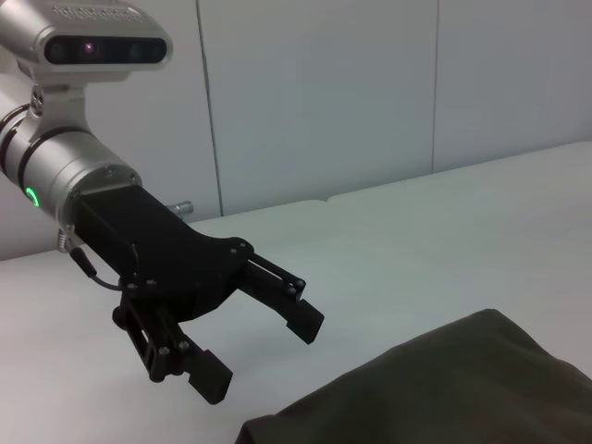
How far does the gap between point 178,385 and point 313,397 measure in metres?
0.11

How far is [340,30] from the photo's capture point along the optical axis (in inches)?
32.82

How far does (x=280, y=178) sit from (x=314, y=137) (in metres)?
0.09

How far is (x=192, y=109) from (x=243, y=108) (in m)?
0.07

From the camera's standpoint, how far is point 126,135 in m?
0.77

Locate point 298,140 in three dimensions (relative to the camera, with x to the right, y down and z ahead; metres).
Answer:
(-0.005, -0.130, 0.871)

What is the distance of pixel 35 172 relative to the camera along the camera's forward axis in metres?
0.37

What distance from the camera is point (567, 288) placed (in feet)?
1.83

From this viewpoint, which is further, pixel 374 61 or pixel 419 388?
pixel 374 61

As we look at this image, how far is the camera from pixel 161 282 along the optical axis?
0.32 m

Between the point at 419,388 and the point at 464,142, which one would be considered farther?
the point at 464,142

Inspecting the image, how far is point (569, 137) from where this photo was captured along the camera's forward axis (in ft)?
3.54

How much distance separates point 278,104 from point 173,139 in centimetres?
16.5

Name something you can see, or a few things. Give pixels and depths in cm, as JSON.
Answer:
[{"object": "shirt", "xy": [445, 388], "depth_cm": 42.1}]

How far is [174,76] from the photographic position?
0.77 meters

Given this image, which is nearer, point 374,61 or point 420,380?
point 420,380

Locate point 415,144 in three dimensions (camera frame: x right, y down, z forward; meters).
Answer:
(0.195, -0.135, 0.957)

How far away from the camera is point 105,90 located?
2.433 feet
